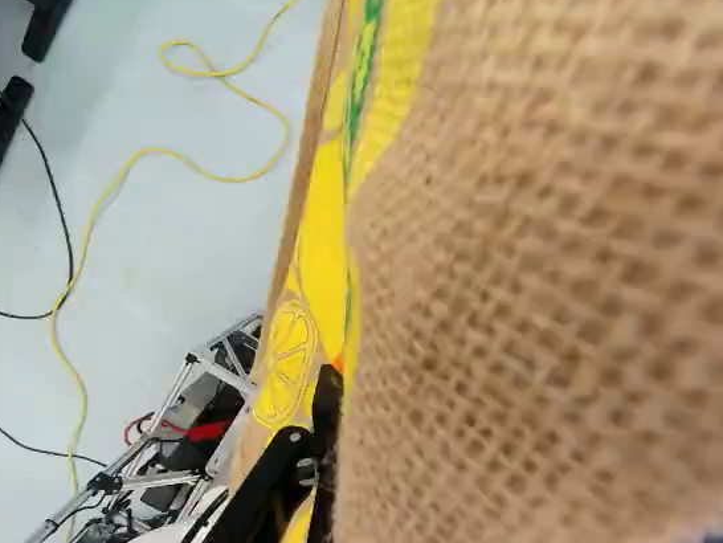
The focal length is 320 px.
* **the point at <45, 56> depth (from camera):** 1175 mm
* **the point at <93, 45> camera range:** 1170 mm
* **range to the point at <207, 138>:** 1191 mm
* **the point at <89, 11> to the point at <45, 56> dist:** 228 mm
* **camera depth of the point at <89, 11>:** 1160 mm
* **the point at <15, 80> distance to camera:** 1168 mm
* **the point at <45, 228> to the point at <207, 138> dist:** 729 mm
